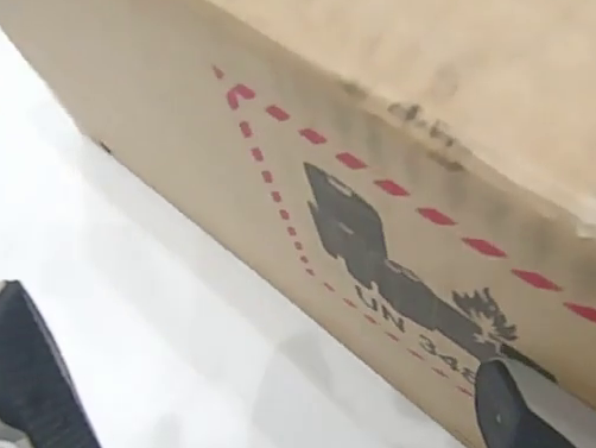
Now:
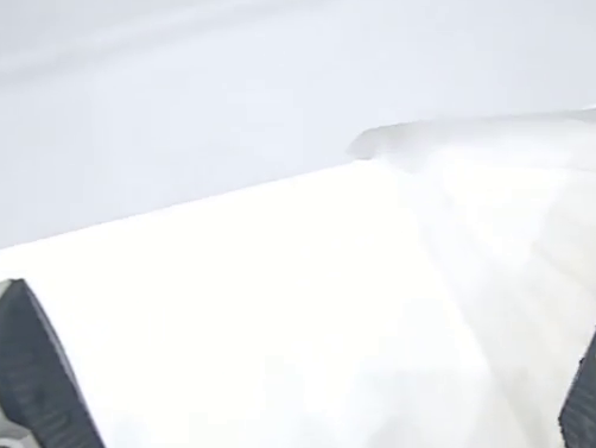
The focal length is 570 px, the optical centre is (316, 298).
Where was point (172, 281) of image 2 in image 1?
out of view
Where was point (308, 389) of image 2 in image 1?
out of view
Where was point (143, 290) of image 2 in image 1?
out of view
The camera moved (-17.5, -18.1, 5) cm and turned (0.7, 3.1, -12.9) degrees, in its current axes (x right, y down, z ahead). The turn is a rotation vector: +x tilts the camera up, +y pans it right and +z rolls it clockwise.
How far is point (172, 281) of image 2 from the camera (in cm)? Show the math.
Match in image 1: out of view, so can't triangulate
Depth by eye: about 29.1 cm
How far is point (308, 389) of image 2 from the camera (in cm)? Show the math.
Match in image 1: out of view, so can't triangulate
Depth by eye: about 26.7 cm
